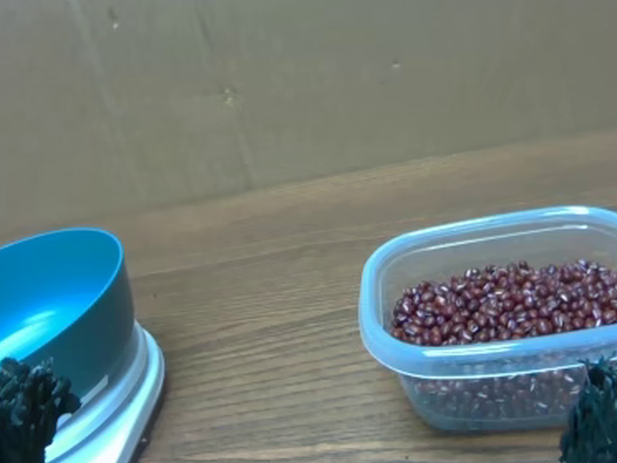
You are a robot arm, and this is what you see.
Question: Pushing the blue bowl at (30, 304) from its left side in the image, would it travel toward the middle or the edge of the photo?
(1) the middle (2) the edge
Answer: 1

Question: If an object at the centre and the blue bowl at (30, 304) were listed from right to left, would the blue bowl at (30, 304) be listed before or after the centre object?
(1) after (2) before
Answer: 1

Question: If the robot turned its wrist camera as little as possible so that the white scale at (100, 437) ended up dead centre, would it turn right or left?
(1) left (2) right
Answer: 1

